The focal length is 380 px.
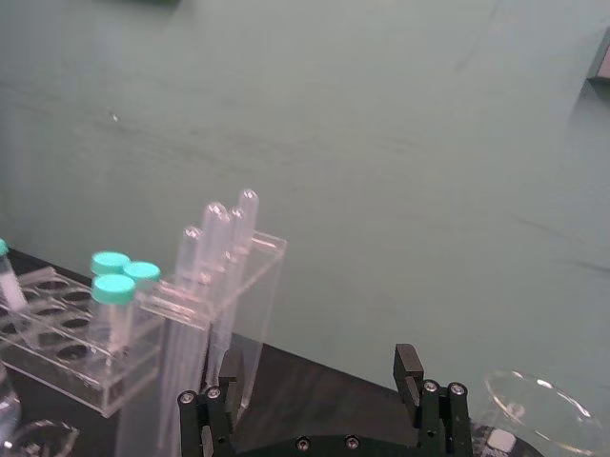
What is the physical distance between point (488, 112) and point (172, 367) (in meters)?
0.691

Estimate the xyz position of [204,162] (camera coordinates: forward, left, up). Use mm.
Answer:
(862, 228, 155)

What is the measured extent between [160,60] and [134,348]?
793 millimetres

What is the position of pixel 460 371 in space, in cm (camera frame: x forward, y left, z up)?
(82.3, -34.7, -31.4)

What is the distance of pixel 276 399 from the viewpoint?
412mm

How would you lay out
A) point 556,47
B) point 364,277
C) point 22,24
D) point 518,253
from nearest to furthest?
point 556,47
point 518,253
point 364,277
point 22,24

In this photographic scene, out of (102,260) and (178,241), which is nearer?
(102,260)

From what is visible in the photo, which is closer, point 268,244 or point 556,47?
point 268,244

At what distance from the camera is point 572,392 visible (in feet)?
2.520

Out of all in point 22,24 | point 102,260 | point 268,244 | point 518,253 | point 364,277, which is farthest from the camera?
point 22,24

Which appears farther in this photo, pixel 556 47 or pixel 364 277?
pixel 364 277

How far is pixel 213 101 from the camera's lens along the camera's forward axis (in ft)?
2.704

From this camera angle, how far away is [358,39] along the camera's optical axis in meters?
0.716

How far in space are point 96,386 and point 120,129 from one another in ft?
2.355

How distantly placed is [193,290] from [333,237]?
62.4 cm

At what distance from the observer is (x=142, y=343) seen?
22.2 centimetres

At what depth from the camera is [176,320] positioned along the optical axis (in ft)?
0.678

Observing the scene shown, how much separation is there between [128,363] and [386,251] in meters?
0.642

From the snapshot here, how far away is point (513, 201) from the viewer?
70.6 centimetres

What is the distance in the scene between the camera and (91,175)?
0.948 metres

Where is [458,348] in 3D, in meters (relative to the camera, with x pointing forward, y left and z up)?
(0.811, -0.337, -0.259)

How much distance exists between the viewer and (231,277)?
0.844 feet

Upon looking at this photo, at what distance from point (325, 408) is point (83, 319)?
0.287 metres
